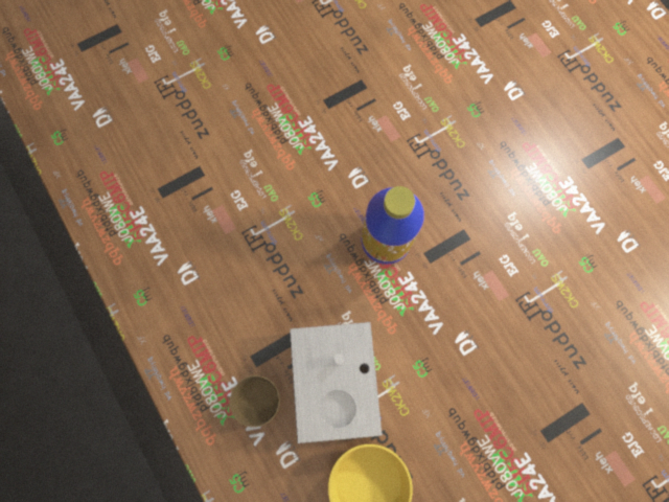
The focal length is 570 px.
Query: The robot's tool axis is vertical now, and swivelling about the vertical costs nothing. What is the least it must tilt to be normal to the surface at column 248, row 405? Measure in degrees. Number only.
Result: 0
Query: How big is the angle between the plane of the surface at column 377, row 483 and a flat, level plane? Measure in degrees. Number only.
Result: 0
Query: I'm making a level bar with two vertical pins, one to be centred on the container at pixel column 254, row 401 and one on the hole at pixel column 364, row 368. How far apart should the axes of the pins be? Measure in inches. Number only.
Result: 4.9
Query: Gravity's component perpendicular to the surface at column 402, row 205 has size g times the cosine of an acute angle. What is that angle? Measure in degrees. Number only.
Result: 0
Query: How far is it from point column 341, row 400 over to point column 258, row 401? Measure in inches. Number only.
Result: 3.8
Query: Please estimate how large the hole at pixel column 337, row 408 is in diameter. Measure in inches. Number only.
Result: 1.5
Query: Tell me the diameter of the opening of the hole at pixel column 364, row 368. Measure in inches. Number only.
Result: 0.5
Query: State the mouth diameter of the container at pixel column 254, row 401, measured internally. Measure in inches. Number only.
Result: 2.1
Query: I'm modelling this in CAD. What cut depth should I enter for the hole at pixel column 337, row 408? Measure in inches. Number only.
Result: 0.5
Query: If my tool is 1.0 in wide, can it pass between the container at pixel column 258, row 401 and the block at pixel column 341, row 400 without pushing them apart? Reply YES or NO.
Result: NO
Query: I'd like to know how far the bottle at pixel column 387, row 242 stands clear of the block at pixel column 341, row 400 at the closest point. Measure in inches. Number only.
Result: 3.1
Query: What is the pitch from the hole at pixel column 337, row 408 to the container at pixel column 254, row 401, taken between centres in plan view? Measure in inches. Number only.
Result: 3.6
